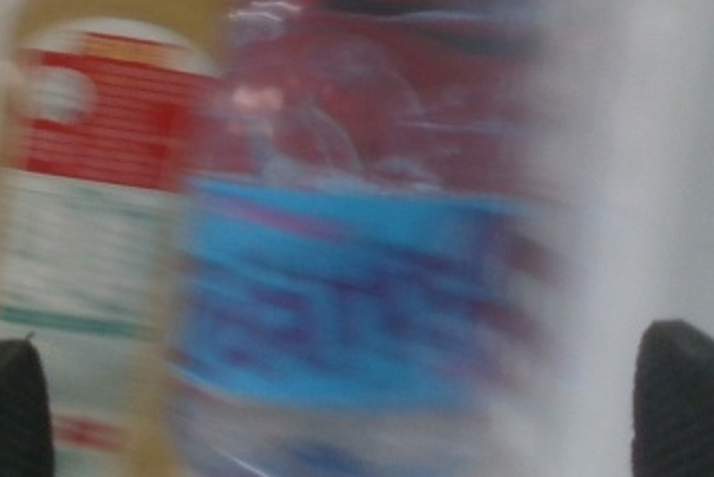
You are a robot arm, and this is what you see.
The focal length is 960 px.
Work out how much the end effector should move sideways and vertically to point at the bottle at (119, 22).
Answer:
Left by 5.1 cm; up by 1.8 cm
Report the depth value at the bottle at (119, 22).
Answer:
23.7 cm
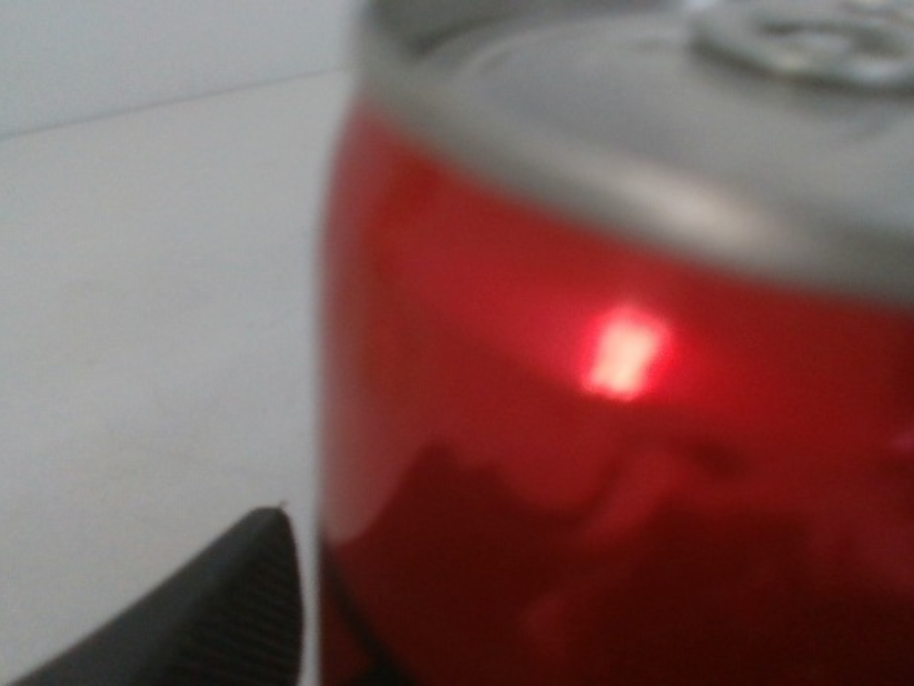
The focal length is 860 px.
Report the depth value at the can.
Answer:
32.3 cm
